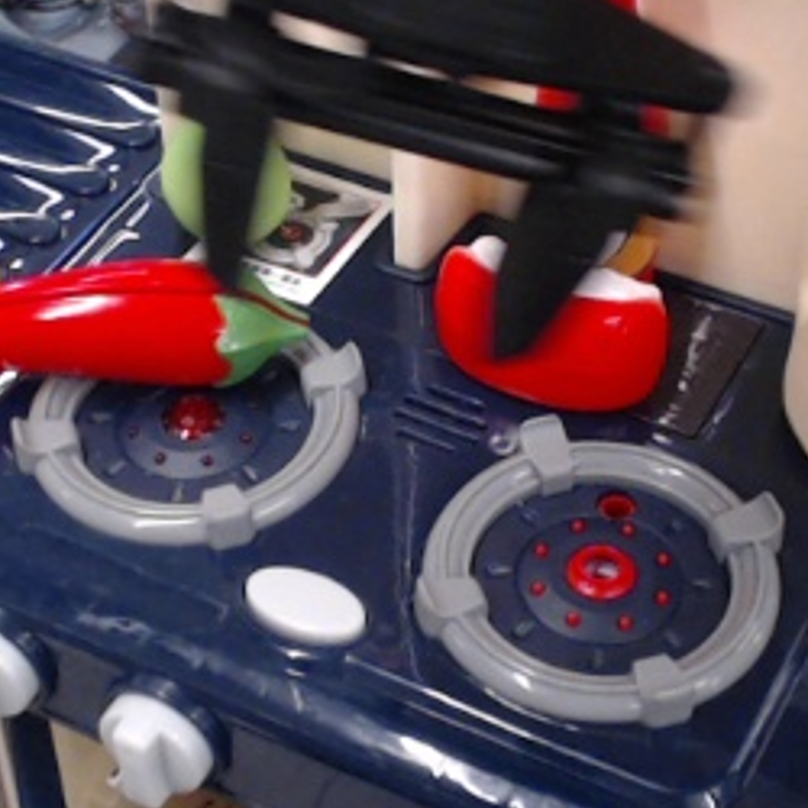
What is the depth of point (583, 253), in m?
0.347
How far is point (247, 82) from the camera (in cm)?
33.1
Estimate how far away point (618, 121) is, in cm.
33.6
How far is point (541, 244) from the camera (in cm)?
34.6
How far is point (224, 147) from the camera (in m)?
0.335
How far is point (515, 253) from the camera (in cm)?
37.4
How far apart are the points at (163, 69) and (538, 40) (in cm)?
6.4
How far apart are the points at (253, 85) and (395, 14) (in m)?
0.029
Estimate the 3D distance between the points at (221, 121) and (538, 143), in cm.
5.5
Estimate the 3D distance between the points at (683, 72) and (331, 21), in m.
0.060
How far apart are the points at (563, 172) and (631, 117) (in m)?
0.016
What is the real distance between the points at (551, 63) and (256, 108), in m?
0.050
